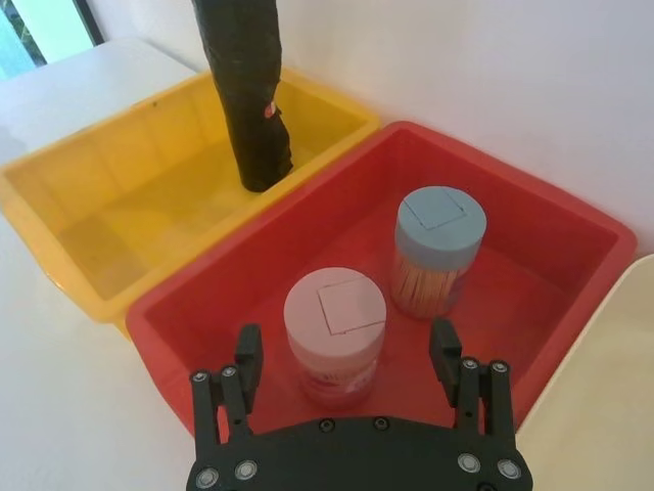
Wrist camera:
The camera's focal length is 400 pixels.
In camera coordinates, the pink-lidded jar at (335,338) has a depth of 18.1 cm.
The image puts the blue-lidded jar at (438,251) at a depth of 21.3 cm.
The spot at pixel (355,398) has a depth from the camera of 22.7 cm.
